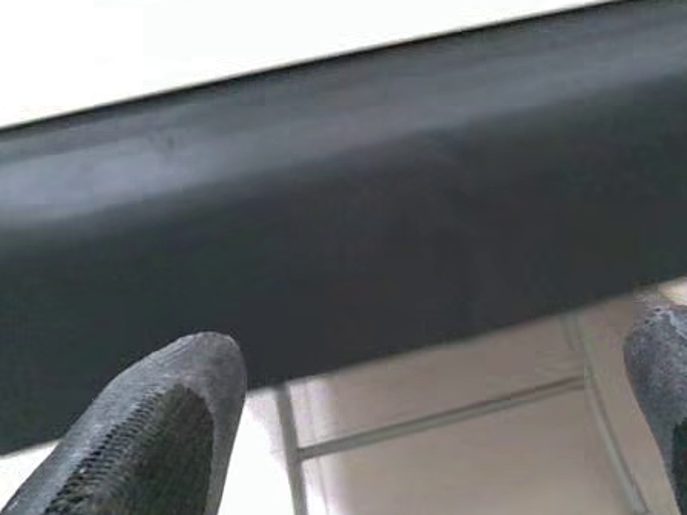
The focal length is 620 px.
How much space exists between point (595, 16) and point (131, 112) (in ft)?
0.589

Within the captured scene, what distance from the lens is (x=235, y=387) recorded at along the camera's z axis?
0.096 meters

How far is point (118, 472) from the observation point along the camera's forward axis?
66mm

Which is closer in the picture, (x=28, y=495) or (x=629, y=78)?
(x=28, y=495)

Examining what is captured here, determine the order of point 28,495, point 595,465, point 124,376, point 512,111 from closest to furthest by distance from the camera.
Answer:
point 28,495 → point 124,376 → point 512,111 → point 595,465

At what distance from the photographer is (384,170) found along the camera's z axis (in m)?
0.205

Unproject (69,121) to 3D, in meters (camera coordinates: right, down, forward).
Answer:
(-0.102, -0.051, 0.241)

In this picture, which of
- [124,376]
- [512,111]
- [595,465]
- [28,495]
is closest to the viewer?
[28,495]

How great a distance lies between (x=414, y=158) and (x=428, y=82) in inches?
1.40

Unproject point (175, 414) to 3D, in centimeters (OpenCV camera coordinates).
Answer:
(-2.0, 1.9, 7.6)

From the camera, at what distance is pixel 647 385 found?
0.090 meters

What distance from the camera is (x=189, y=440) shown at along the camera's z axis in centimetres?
7.8

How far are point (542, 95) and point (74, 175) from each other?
6.33 inches

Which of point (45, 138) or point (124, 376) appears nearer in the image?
point (124, 376)

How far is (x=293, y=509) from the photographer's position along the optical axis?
0.882 m

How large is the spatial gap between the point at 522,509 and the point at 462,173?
0.735 m

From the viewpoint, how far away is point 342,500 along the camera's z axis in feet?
2.890

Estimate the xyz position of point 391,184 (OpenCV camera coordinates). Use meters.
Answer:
(0.016, -0.024, 0.206)

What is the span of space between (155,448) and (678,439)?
0.218 feet

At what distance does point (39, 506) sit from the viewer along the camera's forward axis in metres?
0.063

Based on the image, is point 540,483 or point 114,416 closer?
point 114,416

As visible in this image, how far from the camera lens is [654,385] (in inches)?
3.45
